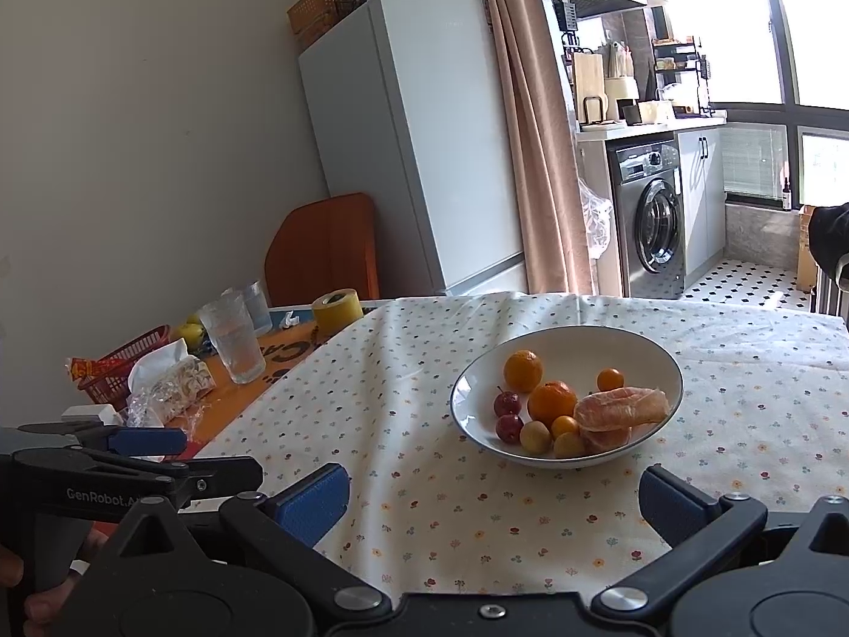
<question>If the camera stays put, does the white plate seen at <571, 354> need to go right or left to end up horizontally centred? Format: JSON</question>
<answer>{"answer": "left"}</answer>
<question>To reach where the yellow tape roll sits, must the white plate seen at <571, 354> move closer to the camera or farther from the camera? Format: JSON</question>
<answer>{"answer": "farther"}</answer>
<question>hey, in this photo is the yellow tape roll on the left or right side of the peeled pomelo segment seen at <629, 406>? Format: JSON</question>
<answer>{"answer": "left"}</answer>
<question>The red basket seen at <106, 389>: which way does the peeled pomelo segment have to move to get there, right or left? Format: JSON</question>
<answer>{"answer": "left"}</answer>
<question>camera-relative depth of the yellow tape roll versus the peeled pomelo segment: closer or farther? Format: JSON</question>
<answer>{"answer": "farther"}</answer>
<question>When the red basket seen at <106, 389> is moved over to the peeled pomelo segment, does it end up farther from the camera or closer to it? Format: JSON</question>
<answer>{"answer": "closer"}</answer>
